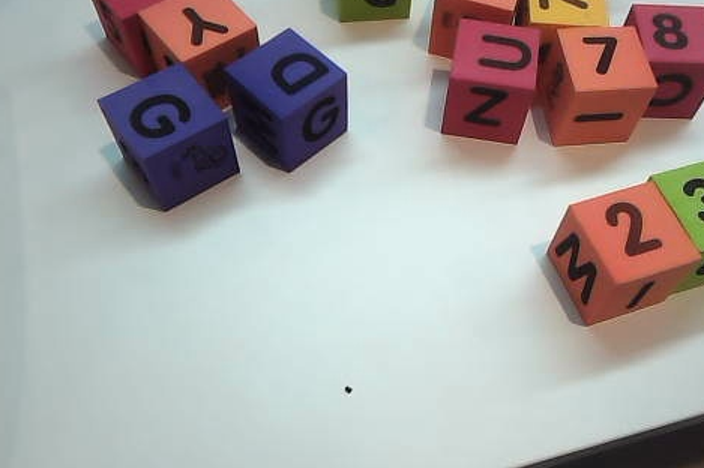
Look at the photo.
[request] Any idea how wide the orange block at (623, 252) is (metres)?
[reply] Roughly 0.067 m.
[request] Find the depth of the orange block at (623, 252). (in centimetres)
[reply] 34.1 cm, roughly.
